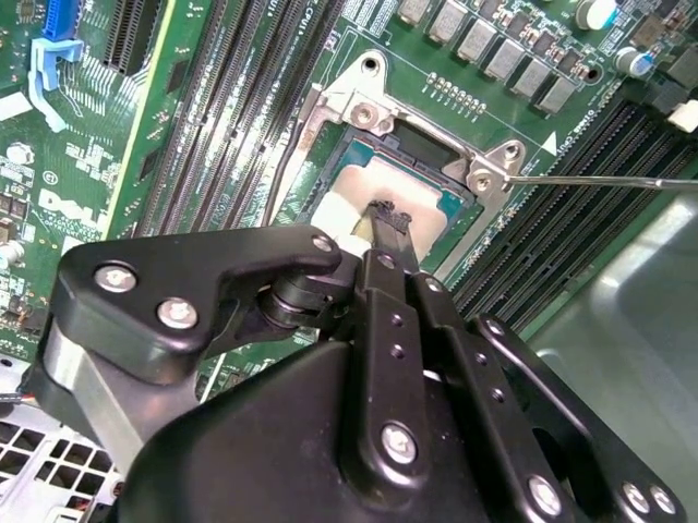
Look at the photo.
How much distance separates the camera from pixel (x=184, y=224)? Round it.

6 in

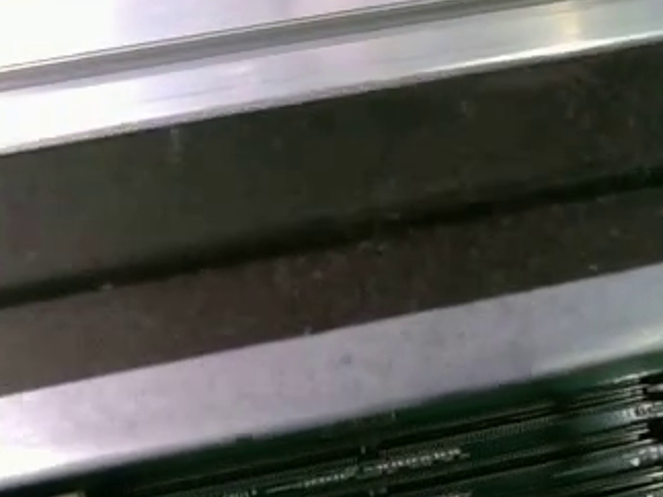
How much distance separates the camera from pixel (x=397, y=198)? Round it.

2 in

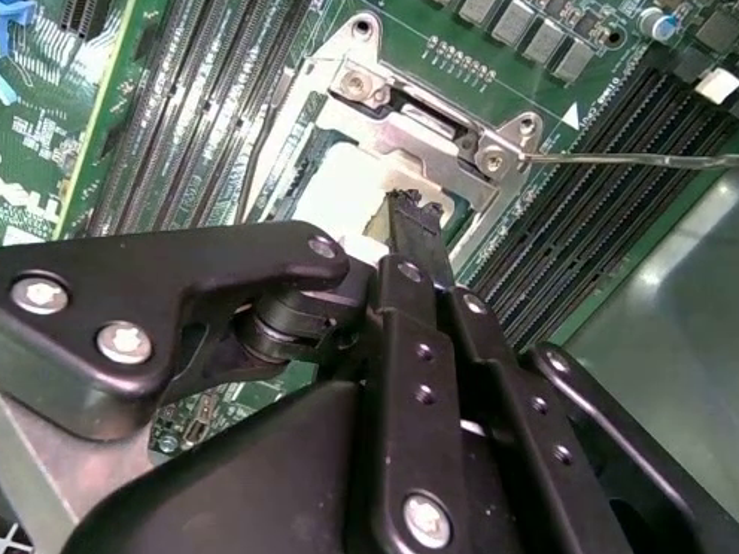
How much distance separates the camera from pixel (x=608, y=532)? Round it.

3 in

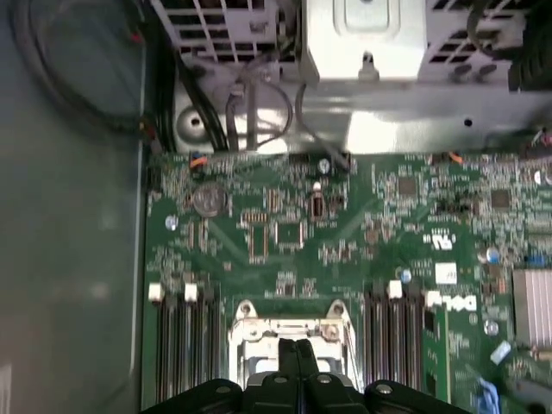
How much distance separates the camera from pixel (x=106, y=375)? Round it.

7 in

